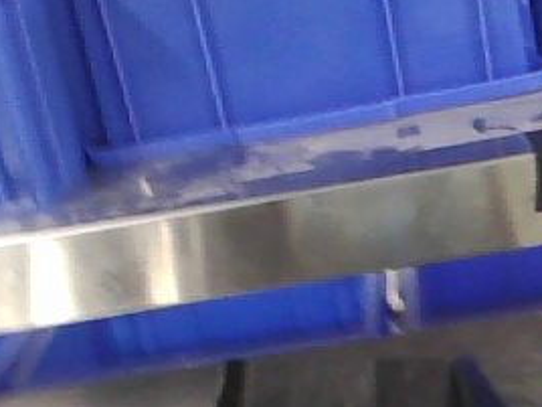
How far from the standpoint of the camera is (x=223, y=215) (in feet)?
1.990

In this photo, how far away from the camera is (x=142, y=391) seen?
24.67 inches

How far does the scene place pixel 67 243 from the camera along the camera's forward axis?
62.0 cm

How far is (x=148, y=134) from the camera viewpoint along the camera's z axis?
77.7 centimetres

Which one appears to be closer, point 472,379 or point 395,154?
point 472,379

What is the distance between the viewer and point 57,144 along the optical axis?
0.719 metres

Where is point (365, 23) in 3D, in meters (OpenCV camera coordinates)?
(0.068, -0.131, 0.716)

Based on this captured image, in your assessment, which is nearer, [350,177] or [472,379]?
[472,379]

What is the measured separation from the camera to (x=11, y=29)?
2.175ft

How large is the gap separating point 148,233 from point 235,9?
0.199m

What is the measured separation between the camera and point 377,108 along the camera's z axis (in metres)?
0.740

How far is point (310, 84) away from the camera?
0.739m

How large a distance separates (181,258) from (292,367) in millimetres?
505

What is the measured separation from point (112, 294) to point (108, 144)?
7.68 inches

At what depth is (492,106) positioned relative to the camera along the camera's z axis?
27.79 inches

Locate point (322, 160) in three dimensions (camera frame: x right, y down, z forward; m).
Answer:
(0.034, -0.028, 0.657)

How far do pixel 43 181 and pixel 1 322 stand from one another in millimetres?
115

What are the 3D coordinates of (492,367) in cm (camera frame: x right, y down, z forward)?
(12.5, 9.3, 56.3)

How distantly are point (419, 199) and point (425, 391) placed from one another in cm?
48.8

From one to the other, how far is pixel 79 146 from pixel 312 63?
0.184 m
